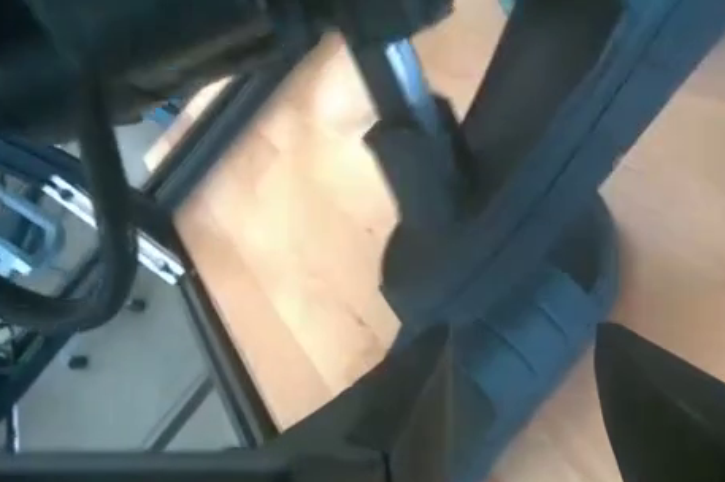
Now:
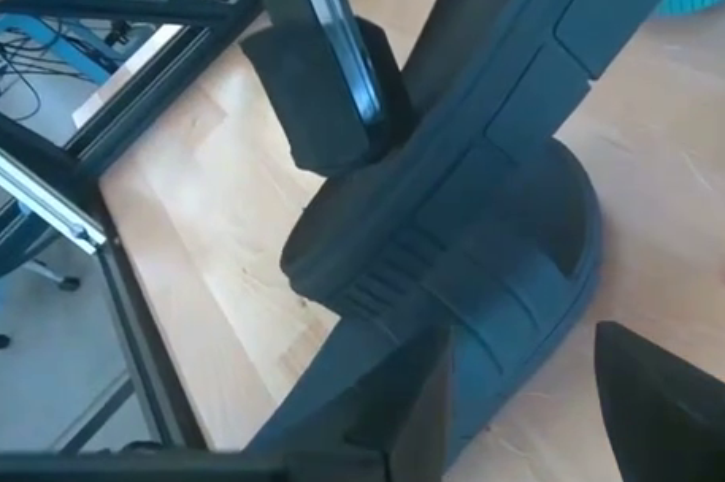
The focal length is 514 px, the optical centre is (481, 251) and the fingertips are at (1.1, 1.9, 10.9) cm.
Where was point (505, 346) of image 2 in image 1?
[538, 355]
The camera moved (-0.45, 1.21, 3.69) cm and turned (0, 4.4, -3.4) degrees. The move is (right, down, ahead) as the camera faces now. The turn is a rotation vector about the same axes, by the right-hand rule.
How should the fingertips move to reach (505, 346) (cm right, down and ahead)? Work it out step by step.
Match in image 1: (538, 355)
Lens distortion: small
Without the rotation = (538, 355) rotated by (0, -4.4, 3.4) degrees = (492, 356)
Disparity in x = 492 - 505 = -13 px
Pixels from centre = 492 - 481 = 11 px
Depth = (focal length * move right - pixels from centre * move ahead) / disparity = (514 * (-0.45) - 11 * 3.69) / (-13) = (-231.3 - 40.59) / (-13) = -271.89 / (-13) = 20.9 cm
Right of the camera = (x - centre x) * depth / focal length = (505 - 481) * 20.9 / 514 = 1.0 cm
Down from the camera = (y - centre y) * depth / focal length = (346 - 251) * 20.9 / 514 = 3.9 cm
Offset = (right, down, depth) - fingertips = (1.0, 3.9, 20.9) - (1.1, 1.9, 10.9) = (-0.1, 2.0, 10.0) cm
Is that point where the fingertips would close? no
